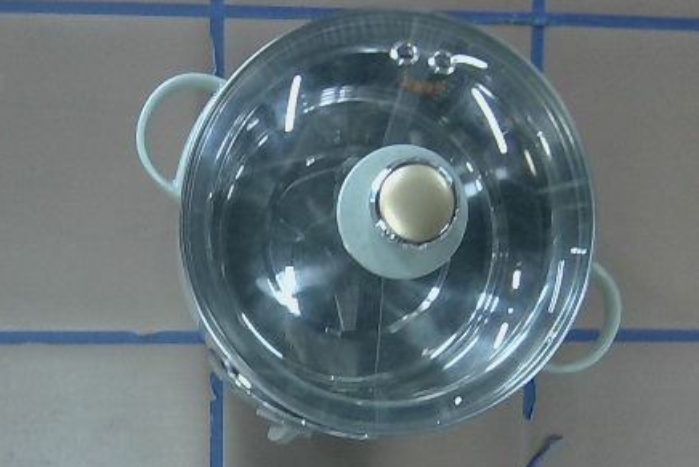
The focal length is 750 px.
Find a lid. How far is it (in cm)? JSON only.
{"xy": [390, 209], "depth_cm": 37.0}
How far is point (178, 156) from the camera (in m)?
0.549
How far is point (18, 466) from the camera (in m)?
0.547
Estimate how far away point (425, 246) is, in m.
0.374
